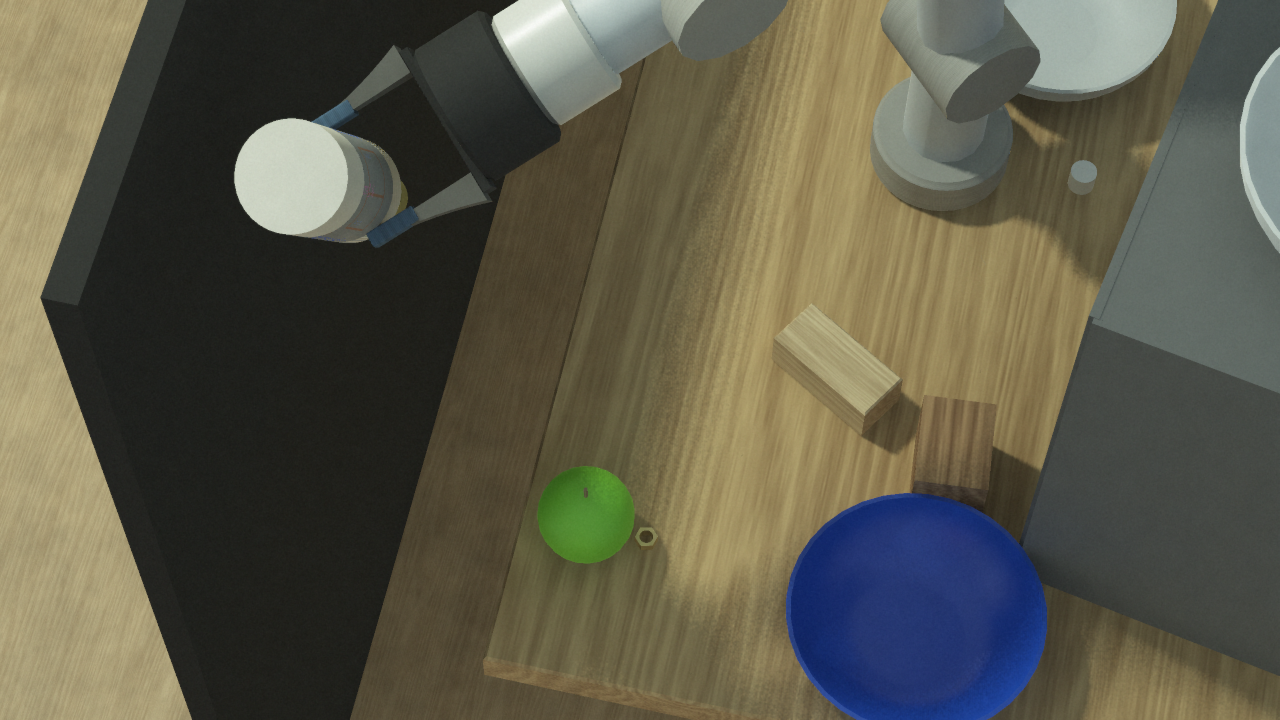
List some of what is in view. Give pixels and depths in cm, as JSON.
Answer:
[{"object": "bowl", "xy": [916, 611], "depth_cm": 187.0}]

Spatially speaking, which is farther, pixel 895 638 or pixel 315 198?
pixel 895 638

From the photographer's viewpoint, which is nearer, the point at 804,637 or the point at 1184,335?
the point at 1184,335

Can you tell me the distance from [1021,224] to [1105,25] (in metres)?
0.172

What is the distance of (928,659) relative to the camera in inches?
73.05

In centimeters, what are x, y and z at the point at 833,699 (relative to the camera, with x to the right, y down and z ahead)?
(11.8, 20.7, 180.3)

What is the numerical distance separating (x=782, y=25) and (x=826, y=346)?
27.3cm

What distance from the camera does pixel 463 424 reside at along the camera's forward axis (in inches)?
107.38

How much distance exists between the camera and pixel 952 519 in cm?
187.0

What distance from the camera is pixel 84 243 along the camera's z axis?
5.010ft

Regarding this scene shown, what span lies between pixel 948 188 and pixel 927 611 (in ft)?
0.969

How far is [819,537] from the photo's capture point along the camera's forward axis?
1854 millimetres

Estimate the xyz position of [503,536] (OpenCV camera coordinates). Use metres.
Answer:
(-0.123, 0.160, 2.677)

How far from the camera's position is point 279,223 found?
1531 mm

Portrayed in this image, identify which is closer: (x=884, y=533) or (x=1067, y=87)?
(x=884, y=533)

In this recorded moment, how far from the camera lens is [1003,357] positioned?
1958 millimetres

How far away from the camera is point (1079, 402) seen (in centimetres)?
166.5

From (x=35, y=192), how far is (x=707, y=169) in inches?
40.43
